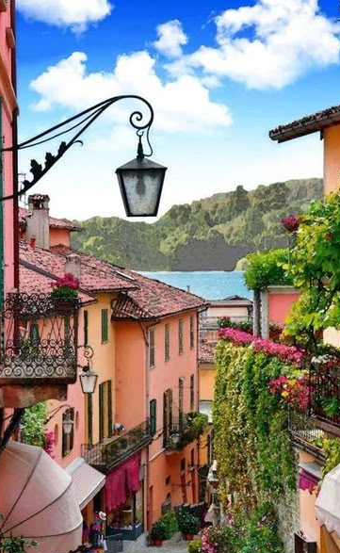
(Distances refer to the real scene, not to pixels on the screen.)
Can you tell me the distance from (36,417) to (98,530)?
1103 cm

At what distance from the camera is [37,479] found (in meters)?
12.0

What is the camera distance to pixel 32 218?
3608 centimetres

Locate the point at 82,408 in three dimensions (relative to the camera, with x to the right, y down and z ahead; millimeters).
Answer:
(-2825, 4252, 32316)

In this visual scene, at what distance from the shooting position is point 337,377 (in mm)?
12740

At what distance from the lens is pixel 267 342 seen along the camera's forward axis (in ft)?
68.7

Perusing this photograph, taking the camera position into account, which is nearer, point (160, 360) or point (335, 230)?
point (335, 230)

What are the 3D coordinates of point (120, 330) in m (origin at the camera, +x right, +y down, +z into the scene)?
(-1.89, 2.03, 37.99)

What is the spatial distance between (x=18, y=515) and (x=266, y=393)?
29.8 ft

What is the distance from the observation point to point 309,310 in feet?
41.0

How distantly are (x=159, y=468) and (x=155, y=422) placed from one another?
8.48 feet

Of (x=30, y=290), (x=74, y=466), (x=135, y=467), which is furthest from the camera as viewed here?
(x=135, y=467)

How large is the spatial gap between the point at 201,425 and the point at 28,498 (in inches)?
1302

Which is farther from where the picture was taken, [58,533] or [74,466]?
[74,466]

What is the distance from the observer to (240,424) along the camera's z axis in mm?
22790

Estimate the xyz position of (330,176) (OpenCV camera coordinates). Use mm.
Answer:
(3021, -1883, 18954)

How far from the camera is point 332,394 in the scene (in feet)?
42.0

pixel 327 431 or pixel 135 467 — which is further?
pixel 135 467

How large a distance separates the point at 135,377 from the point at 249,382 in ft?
56.2

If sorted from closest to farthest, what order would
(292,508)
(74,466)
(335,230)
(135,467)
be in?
1. (335,230)
2. (292,508)
3. (74,466)
4. (135,467)

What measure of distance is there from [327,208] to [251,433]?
10737 mm

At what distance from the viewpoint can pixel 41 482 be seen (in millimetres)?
11961

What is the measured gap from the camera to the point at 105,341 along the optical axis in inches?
1428
